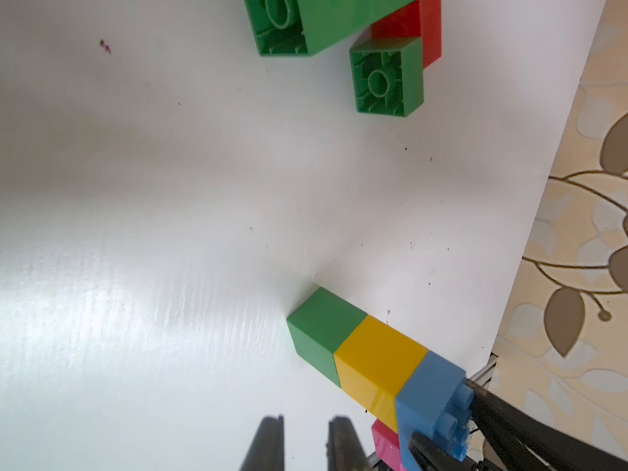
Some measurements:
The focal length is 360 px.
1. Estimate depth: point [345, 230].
Looks like 0.229 m.
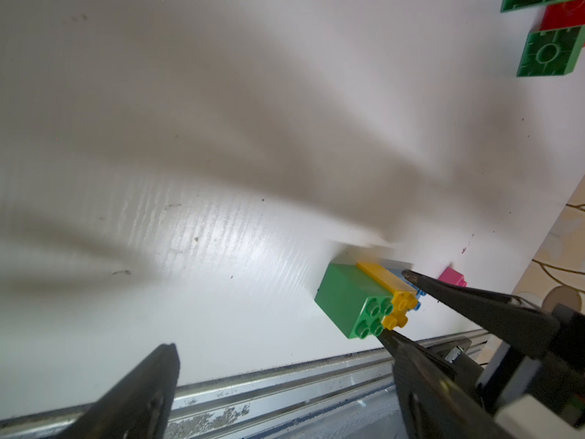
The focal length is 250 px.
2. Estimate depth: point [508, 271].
Looks like 0.482 m.
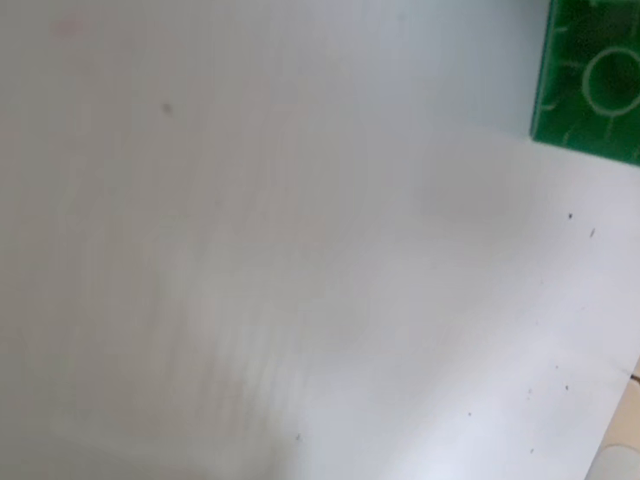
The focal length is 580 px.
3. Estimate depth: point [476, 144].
Looks like 0.124 m.
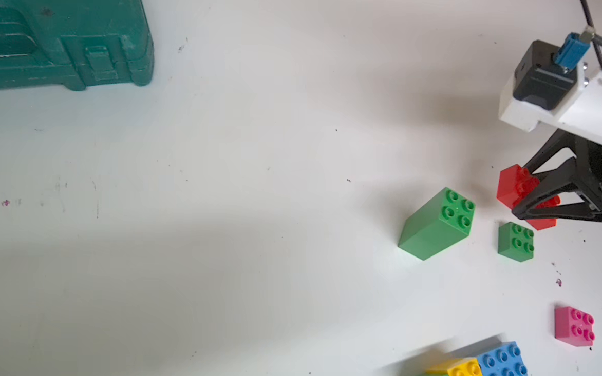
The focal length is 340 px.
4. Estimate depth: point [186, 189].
Looks like 0.317 m.
